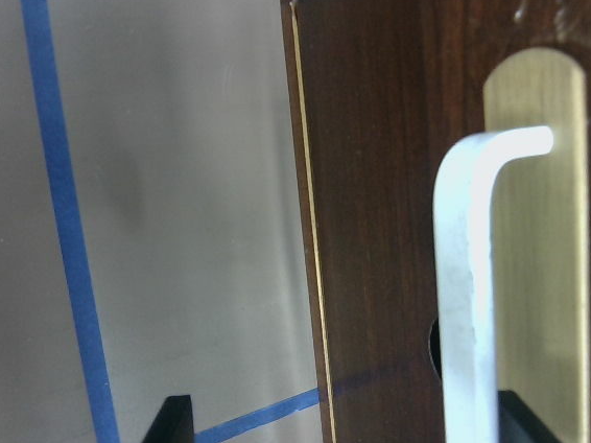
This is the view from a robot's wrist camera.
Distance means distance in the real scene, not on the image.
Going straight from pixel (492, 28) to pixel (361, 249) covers 11.3 centimeters.
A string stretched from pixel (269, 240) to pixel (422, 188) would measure 10.5 centimeters.
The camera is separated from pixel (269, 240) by 26.7 centimeters.
